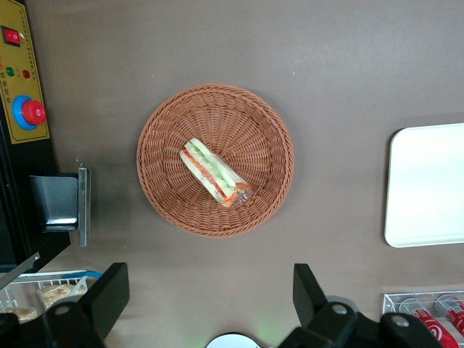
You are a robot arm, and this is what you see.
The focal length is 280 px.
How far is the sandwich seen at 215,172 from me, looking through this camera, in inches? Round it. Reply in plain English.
The z-distance from the camera to the sandwich seen at 215,172 is 19 in.
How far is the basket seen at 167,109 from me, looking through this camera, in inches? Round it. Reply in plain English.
The z-distance from the camera to the basket seen at 167,109 is 20 in.
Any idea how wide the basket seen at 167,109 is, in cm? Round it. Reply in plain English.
Measured across, the basket seen at 167,109 comes to 29 cm.
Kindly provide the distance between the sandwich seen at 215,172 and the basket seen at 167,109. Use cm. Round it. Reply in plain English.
The segment joining the sandwich seen at 215,172 and the basket seen at 167,109 has a length of 14 cm.
